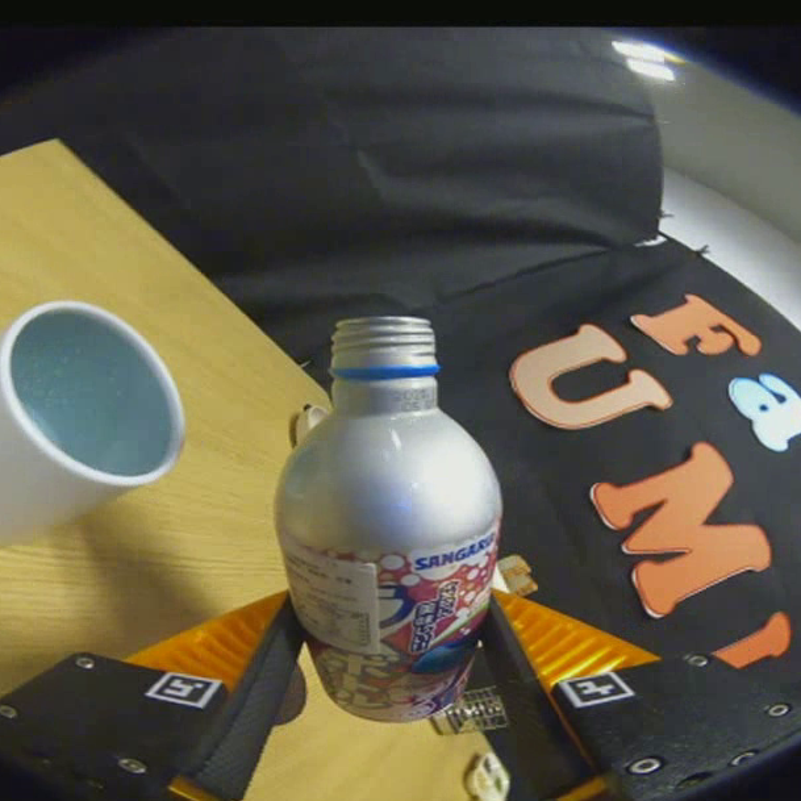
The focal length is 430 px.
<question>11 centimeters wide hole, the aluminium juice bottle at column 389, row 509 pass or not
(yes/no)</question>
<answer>yes</answer>
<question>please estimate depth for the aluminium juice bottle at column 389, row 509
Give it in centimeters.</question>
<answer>9.8 centimeters</answer>
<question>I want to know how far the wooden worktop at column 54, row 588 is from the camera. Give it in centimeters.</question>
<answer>12.5 centimeters</answer>
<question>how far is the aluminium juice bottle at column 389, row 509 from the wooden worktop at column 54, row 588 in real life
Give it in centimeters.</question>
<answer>14.2 centimeters</answer>
